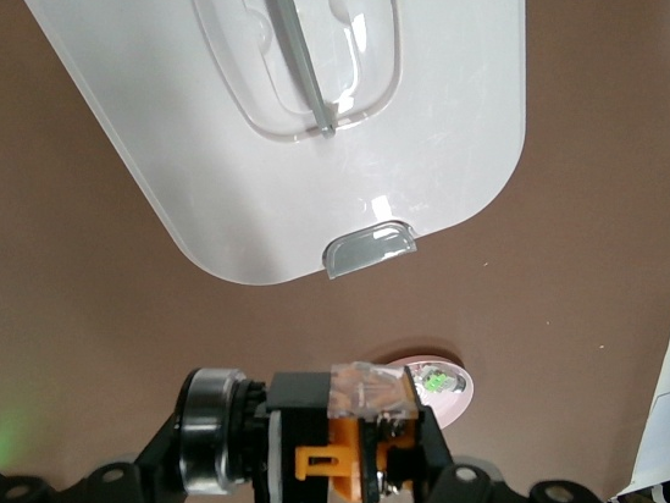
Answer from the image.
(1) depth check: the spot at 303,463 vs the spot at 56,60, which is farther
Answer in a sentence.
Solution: Depth comparison of the spot at 303,463 and the spot at 56,60: the farther is the spot at 56,60.
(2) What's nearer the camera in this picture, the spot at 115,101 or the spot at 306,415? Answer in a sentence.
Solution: Between the spot at 306,415 and the spot at 115,101, the nearer to the camera turns out to be the spot at 306,415.
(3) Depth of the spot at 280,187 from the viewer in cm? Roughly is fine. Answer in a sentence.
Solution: The range from the camera to the spot at 280,187 is 29 centimeters.
